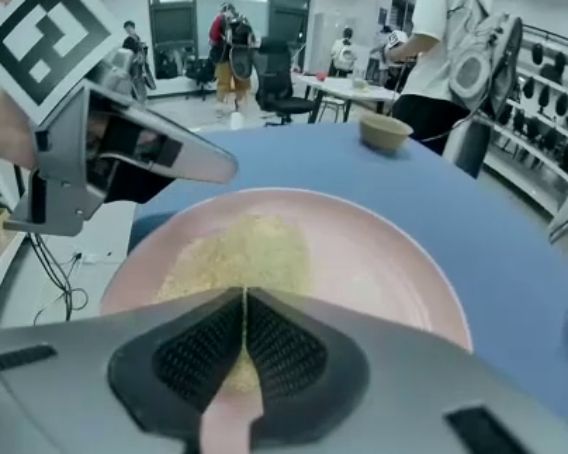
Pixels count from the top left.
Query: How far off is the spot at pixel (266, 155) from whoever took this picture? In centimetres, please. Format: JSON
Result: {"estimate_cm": 33.2}
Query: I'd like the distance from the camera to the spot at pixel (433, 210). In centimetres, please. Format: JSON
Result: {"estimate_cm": 28.1}
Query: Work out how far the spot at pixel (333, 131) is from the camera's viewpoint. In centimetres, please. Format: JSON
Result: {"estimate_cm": 44.0}
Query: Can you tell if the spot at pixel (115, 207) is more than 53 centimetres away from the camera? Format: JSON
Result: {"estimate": true}
